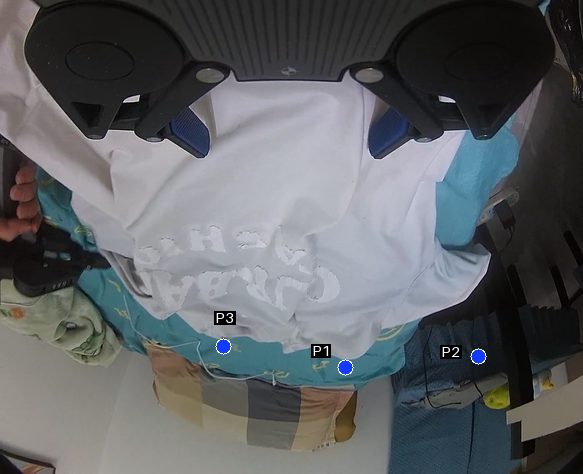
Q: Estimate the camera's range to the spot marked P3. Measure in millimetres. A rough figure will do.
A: Around 550 mm.
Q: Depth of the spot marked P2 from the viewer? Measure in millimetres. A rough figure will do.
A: That's 613 mm.
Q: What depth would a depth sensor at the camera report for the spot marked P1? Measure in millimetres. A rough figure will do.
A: It's 536 mm away.
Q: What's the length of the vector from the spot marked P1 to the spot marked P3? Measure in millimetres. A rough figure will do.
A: Looks like 277 mm.
